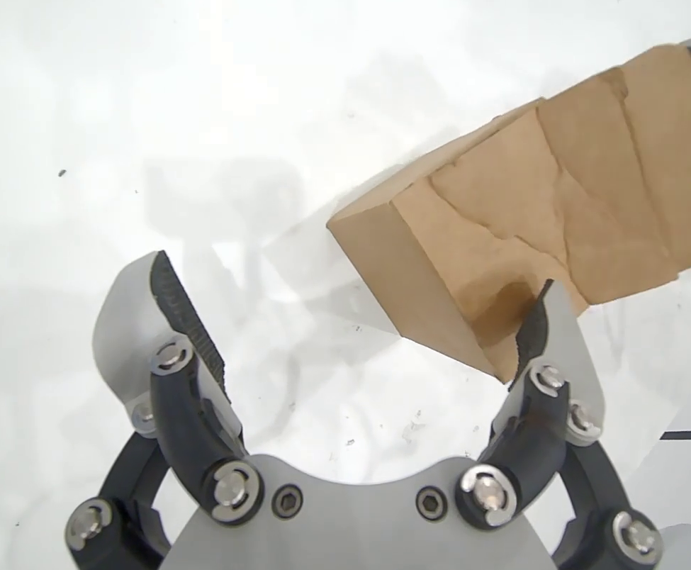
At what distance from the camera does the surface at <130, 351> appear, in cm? 7.7 cm, roughly.
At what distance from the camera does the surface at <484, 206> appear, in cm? 11.3 cm, roughly.
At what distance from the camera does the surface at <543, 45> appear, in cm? 22.1 cm, roughly.
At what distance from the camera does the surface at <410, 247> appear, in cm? 11.6 cm, roughly.
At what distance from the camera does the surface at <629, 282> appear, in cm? 11.8 cm, roughly.
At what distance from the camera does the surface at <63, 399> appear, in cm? 14.9 cm, roughly.
